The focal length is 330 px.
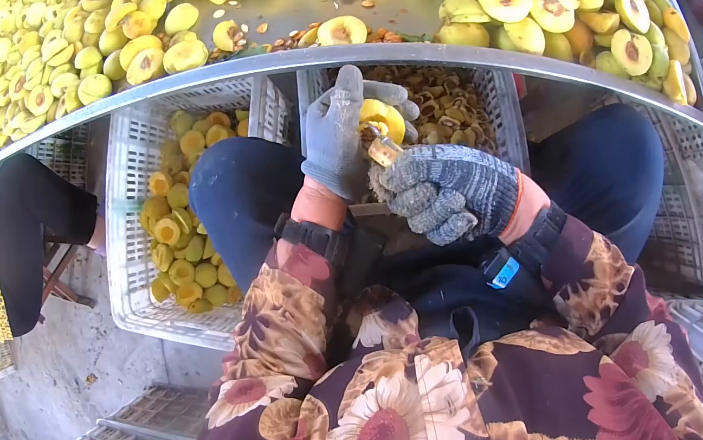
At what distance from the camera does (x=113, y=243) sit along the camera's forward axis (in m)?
0.570

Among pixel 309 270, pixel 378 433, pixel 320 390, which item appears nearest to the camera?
pixel 378 433

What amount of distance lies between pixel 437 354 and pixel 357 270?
0.455ft

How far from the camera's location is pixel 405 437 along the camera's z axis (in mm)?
168

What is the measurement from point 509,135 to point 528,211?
0.978 ft

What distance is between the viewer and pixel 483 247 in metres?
0.308

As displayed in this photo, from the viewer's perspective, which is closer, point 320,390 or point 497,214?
point 320,390

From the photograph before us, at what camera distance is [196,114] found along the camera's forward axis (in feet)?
2.446

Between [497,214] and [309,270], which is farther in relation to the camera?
[309,270]

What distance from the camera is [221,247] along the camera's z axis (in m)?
0.363

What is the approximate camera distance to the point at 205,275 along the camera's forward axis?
2.286 feet

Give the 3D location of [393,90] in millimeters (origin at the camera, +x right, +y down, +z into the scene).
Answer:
(39, -117, 284)

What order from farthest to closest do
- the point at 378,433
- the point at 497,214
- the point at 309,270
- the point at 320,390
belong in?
the point at 309,270 → the point at 497,214 → the point at 320,390 → the point at 378,433

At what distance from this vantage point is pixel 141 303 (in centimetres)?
64.5

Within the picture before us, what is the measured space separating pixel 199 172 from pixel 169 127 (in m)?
0.549

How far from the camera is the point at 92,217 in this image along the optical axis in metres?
0.760

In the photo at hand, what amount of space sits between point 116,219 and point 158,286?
0.206 meters

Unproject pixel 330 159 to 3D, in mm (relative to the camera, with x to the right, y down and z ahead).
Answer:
(-18, -54, 296)

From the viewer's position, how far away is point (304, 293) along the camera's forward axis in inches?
12.04

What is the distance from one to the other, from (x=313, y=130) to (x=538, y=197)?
21.3 cm

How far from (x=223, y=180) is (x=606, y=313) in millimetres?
394

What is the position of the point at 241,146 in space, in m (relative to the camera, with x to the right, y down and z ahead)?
(-0.119, -0.083, 0.348)
